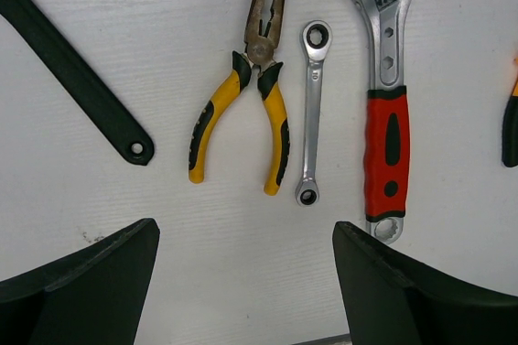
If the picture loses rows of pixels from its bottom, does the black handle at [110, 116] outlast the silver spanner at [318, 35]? no
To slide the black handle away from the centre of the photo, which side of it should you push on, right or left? right
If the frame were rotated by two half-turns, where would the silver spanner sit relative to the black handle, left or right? right
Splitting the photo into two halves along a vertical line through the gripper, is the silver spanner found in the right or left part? right
